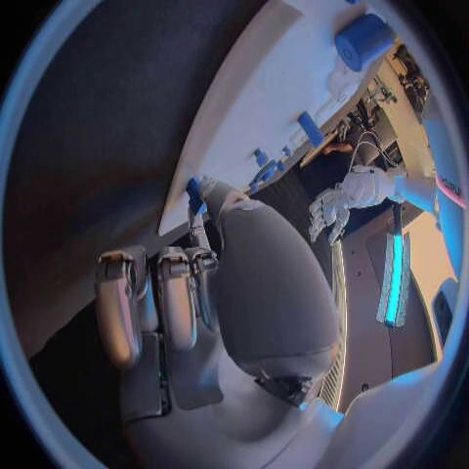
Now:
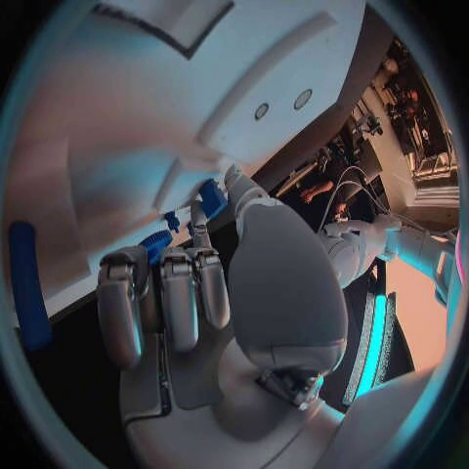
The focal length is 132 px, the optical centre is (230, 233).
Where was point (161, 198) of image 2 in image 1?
[297, 135]
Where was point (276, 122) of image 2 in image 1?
[332, 110]
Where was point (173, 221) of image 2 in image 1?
[289, 150]
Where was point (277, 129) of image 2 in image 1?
[331, 112]
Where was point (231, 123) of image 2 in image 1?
[325, 111]
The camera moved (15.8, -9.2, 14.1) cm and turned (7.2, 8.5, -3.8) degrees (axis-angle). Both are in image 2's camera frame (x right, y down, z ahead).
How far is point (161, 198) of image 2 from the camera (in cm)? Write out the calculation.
In image 1: (297, 135)
Lens distortion: too large to triangulate
Estimated depth ≈ 9.8 cm
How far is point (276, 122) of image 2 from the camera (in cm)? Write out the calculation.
In image 1: (332, 110)
Lens distortion: too large to triangulate
Estimated depth ≈ 10.0 cm
